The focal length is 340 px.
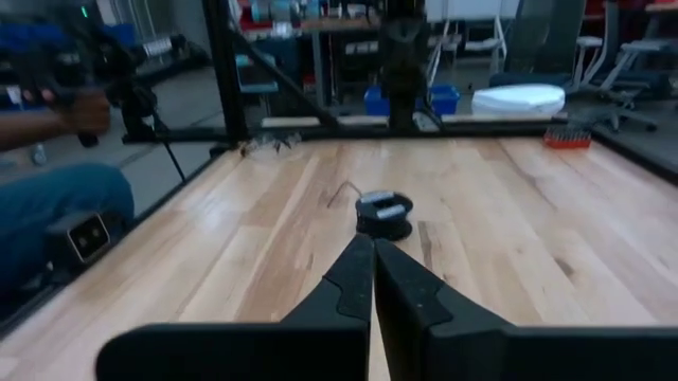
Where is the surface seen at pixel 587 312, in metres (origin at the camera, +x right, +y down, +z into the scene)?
(0.206, 0.101, 0.283)

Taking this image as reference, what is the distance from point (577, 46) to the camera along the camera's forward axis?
2.508m

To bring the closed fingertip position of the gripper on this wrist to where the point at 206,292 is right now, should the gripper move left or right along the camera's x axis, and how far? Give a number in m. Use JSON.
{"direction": "left", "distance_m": 0.140}

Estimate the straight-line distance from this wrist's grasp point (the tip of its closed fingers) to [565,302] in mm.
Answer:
272

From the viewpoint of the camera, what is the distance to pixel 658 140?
2769 mm

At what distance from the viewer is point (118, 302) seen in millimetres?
321

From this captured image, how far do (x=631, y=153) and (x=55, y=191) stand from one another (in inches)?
41.36

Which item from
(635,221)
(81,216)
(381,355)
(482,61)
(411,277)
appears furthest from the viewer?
(482,61)

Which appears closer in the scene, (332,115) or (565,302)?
(565,302)

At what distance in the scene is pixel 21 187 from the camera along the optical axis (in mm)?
643

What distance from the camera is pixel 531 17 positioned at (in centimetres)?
265.4

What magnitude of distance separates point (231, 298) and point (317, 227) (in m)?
0.142

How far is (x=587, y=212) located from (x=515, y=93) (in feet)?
5.081

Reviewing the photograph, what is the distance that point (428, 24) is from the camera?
19.33 inches

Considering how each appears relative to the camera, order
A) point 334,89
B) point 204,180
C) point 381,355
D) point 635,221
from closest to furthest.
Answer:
1. point 381,355
2. point 635,221
3. point 204,180
4. point 334,89

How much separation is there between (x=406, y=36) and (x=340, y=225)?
0.274 metres

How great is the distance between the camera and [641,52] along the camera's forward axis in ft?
9.245

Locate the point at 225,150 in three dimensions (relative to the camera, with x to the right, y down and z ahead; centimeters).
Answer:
(-24.1, -8.7, 71.3)

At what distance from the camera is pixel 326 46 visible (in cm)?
252.7

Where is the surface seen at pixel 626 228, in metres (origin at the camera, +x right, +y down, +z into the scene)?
(0.329, 0.041, 0.389)

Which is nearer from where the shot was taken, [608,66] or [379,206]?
[379,206]

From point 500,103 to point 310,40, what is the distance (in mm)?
1520

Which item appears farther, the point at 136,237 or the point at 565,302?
the point at 136,237

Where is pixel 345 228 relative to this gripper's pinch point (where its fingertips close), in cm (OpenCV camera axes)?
(-0.4, 2.5, 31.2)

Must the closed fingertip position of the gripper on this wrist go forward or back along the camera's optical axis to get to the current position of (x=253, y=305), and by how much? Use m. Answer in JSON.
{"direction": "forward", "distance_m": 0.201}

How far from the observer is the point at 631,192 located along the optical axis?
0.464 metres

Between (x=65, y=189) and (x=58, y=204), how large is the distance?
0.033m
